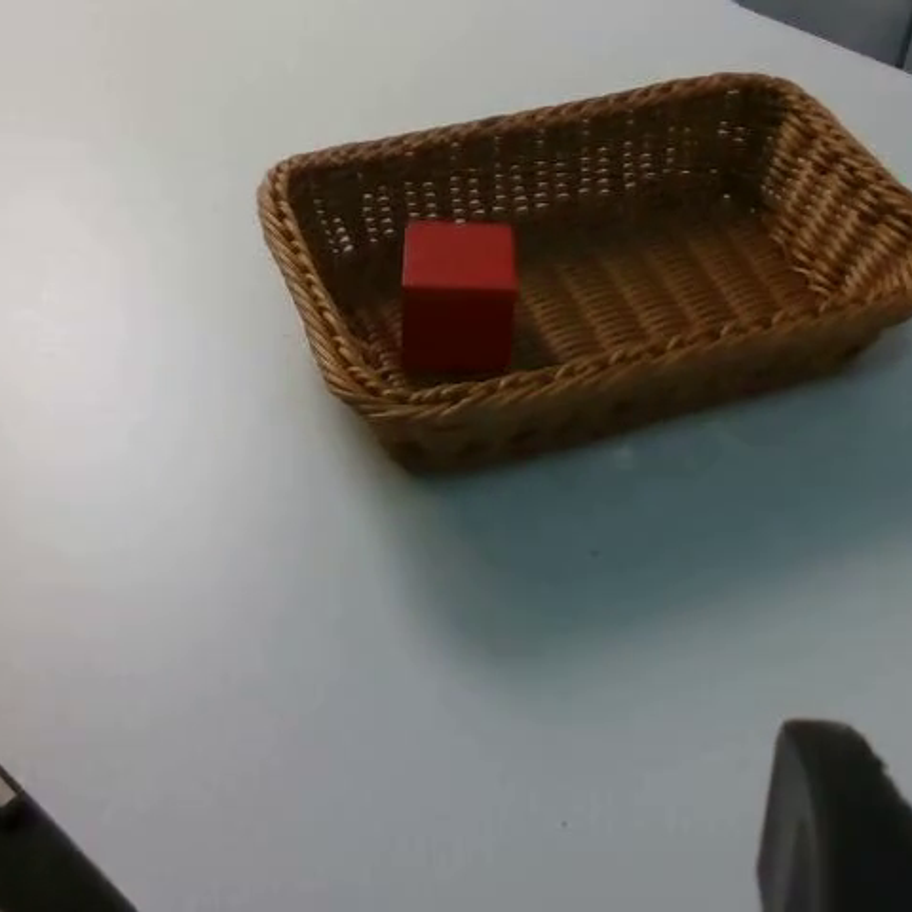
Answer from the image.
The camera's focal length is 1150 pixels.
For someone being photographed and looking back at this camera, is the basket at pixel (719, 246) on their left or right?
Left
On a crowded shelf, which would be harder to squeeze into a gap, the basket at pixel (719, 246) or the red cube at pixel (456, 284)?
The basket
